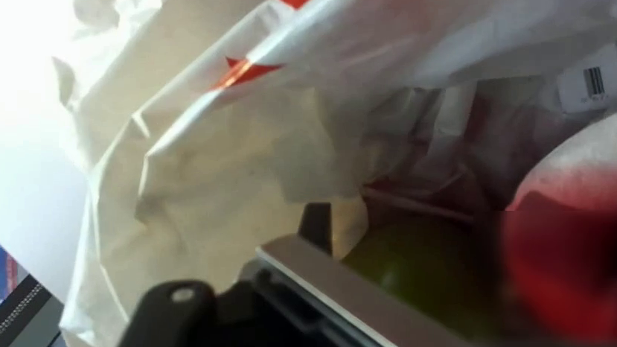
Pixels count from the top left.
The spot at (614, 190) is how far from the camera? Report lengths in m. around 0.149m
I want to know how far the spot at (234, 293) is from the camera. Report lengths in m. around 0.115m
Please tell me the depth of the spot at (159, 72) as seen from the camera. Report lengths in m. around 0.187m
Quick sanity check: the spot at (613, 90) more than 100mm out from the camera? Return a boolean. true
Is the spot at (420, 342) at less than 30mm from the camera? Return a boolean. false
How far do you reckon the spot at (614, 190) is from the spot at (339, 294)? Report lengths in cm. around 9.8cm
